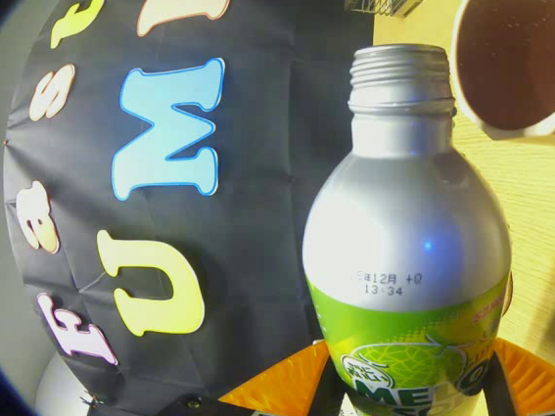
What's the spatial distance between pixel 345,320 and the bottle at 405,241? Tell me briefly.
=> Just about 3.3 centimeters.
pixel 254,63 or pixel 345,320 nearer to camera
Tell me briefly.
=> Should be pixel 345,320.
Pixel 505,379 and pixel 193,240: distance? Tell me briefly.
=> Just about 72.1 centimeters.
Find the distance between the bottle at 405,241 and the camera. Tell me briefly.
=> Maybe 6.9 centimeters.
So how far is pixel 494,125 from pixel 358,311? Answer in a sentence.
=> My estimate is 7.9 centimeters.
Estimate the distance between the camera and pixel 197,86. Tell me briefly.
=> Estimated at 70.7 centimeters.
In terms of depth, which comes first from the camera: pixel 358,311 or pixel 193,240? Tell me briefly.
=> Going with pixel 358,311.
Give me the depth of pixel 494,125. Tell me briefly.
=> Estimated at 8.3 centimeters.
